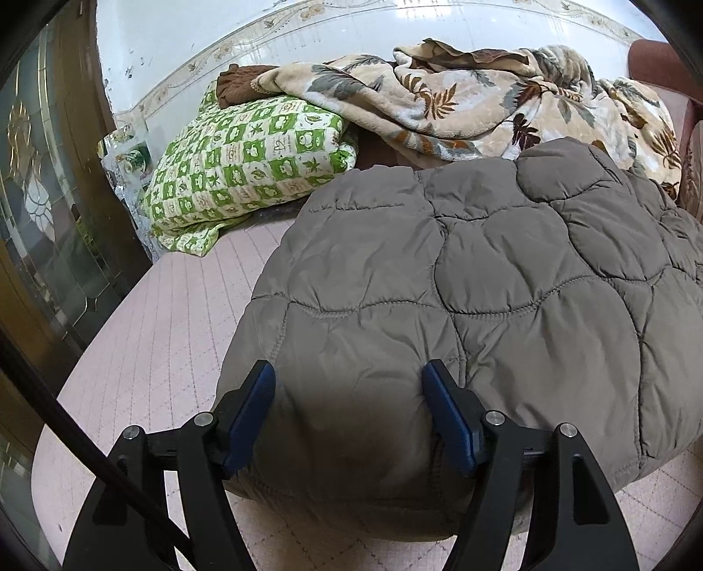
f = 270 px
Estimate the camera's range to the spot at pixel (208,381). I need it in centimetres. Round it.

23

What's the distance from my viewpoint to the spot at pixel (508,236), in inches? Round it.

6

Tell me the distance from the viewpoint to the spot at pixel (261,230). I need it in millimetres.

480

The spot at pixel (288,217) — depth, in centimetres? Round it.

49

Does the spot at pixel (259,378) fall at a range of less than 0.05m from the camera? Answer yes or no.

no

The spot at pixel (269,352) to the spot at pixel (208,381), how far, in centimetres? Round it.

15

